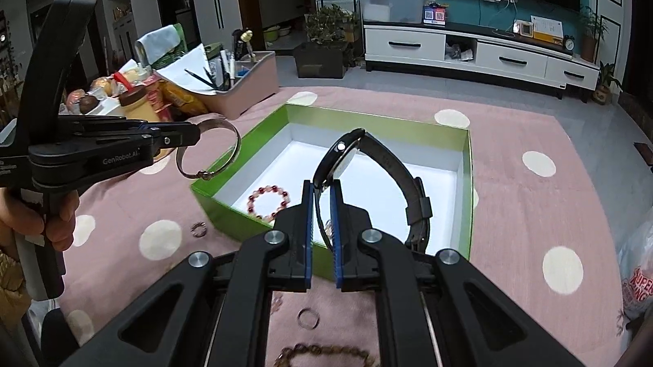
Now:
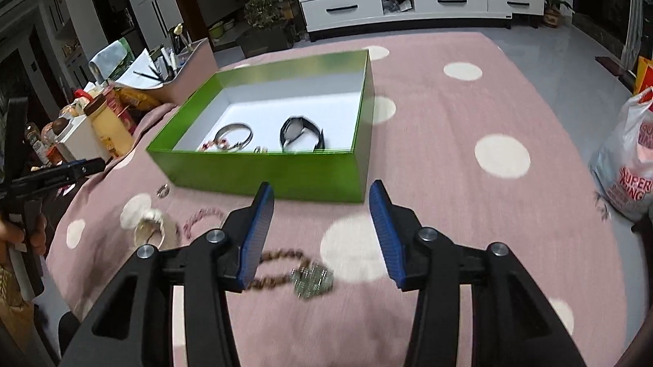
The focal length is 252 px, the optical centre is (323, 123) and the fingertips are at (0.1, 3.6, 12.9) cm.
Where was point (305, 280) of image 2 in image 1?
out of view
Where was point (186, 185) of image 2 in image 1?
[229, 233]
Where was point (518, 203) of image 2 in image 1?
[564, 318]
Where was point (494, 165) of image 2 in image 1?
[555, 278]
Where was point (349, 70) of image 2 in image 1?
[442, 146]
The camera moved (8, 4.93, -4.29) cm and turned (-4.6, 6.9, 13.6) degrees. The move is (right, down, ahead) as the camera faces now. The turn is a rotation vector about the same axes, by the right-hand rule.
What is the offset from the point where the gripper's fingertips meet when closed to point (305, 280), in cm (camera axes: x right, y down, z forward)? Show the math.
Match in image 1: out of view, so can't triangulate
Depth by eye ~ 17.5 cm
Right of the camera ~ -1.5 cm
Down from the camera ~ 12.7 cm
Offset = (right, down, depth) - fingertips = (-1.5, 12.7, 17.5) - (0.1, 3.6, 12.9) = (-1.6, 9.1, 4.6) cm
Is that point where the fingertips would close? no
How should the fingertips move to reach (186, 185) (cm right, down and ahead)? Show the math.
Match in image 1: (229, 233)
Lens distortion: too large to triangulate
Depth by eye ~ 29.9 cm
Right of the camera ~ -18.7 cm
Down from the camera ~ 8.5 cm
Offset = (right, down, depth) - fingertips = (-18.7, 8.5, 29.9) - (0.1, 3.6, 12.9) = (-18.8, 4.9, 17.0) cm
Is that point where the fingertips would close? no
